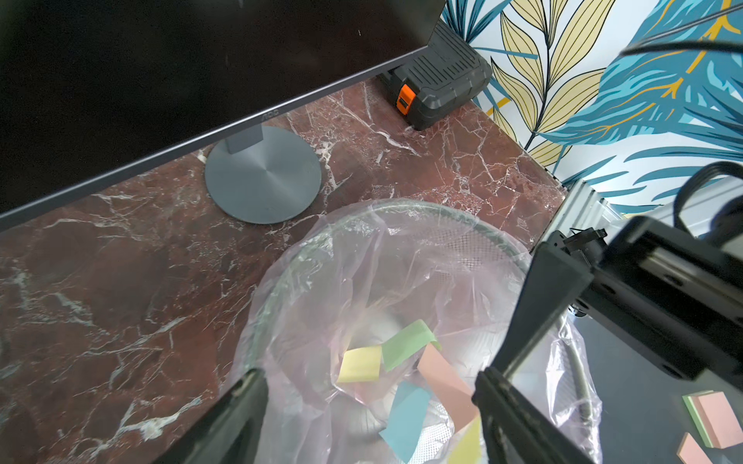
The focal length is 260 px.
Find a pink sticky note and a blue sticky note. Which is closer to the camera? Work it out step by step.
Pink sticky note: at (452, 392), depth ≈ 25.3 cm
Blue sticky note: at (401, 434), depth ≈ 29.7 cm
Depths: 25.3 < 29.7
Answer: pink sticky note
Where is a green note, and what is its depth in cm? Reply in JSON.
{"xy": [416, 335], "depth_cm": 28.9}
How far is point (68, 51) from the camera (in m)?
0.167
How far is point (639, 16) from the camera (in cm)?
48.3
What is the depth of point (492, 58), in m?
0.691
